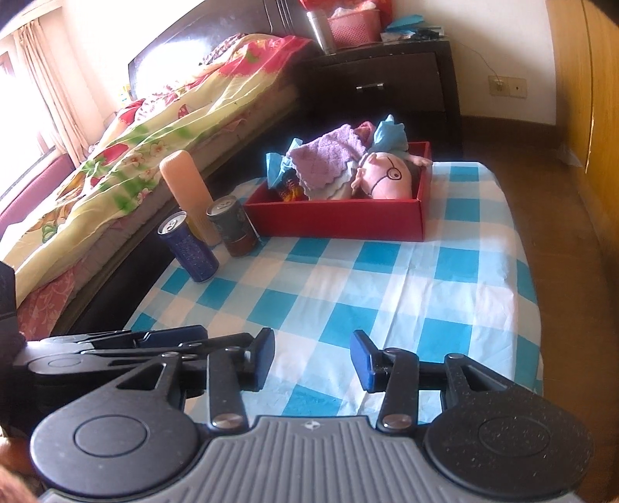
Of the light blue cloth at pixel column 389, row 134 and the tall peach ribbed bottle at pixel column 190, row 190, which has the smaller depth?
the light blue cloth
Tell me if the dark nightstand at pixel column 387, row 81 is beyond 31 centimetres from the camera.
yes
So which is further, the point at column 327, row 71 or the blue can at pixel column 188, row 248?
the point at column 327, row 71
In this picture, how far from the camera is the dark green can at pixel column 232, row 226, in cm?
43.6 centimetres
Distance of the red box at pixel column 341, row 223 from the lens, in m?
0.410 metres
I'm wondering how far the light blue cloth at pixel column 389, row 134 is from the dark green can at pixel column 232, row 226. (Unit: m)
0.276 metres
